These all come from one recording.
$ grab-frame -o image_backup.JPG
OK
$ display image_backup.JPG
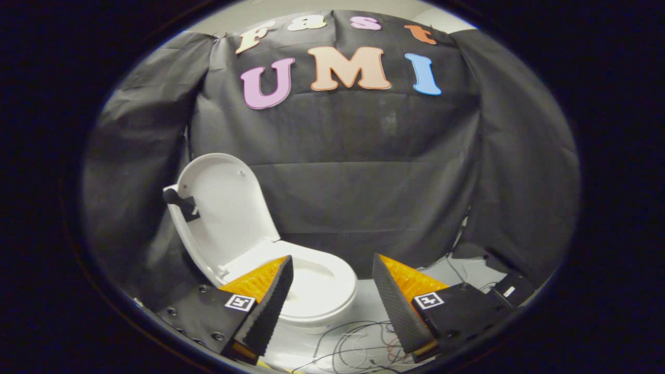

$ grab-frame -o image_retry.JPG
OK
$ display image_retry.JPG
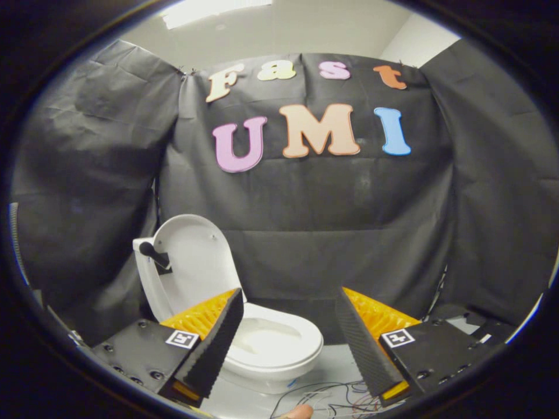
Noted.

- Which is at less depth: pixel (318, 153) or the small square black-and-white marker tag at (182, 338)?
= small square black-and-white marker tag at (182, 338)
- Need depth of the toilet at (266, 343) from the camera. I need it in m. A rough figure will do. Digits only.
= 0.47
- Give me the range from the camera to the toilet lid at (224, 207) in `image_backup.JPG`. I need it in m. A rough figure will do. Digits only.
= 0.48
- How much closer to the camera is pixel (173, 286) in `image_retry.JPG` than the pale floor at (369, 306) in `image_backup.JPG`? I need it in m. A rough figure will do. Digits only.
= 0.11
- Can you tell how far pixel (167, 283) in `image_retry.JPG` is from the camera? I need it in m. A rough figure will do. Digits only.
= 0.46
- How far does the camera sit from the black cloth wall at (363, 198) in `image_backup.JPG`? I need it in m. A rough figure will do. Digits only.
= 0.78
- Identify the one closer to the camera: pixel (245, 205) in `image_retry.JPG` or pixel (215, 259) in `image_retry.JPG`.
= pixel (215, 259) in `image_retry.JPG`
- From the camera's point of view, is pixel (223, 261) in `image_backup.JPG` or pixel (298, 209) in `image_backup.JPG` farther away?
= pixel (298, 209) in `image_backup.JPG`
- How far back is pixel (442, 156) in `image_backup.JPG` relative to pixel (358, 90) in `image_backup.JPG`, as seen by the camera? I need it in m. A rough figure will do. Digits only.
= 0.10
